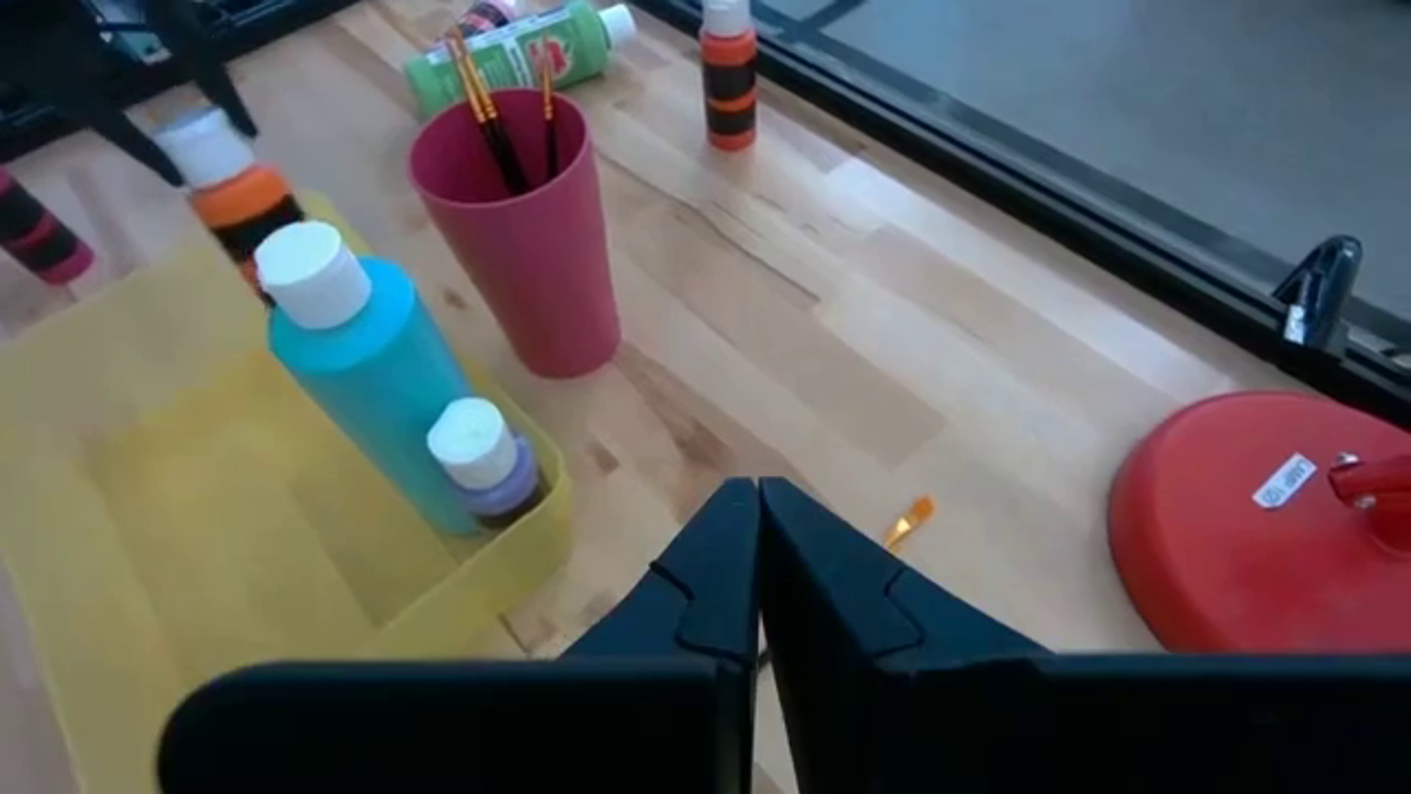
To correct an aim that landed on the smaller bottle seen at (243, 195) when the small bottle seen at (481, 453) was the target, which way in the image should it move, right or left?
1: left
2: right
2

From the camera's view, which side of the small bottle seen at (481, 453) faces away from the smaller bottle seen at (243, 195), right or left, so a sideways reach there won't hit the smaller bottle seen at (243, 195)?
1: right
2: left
1

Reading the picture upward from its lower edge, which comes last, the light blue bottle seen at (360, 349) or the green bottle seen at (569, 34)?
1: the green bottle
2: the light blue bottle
1

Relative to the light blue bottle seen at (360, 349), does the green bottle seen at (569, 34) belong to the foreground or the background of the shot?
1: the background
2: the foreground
1

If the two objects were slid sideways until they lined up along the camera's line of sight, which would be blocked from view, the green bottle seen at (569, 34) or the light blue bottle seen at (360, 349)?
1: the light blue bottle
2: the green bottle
2

